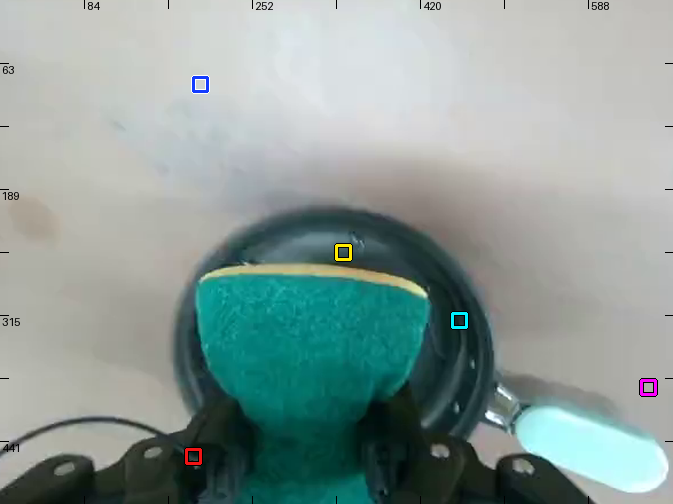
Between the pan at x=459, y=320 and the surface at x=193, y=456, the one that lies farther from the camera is the pan at x=459, y=320.
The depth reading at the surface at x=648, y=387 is 9.3 in.
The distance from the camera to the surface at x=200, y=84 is 8.7 in.
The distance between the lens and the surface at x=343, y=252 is 9.2 in.
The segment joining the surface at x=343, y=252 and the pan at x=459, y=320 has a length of 2.7 in.
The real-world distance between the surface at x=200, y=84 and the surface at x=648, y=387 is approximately 11.2 in.
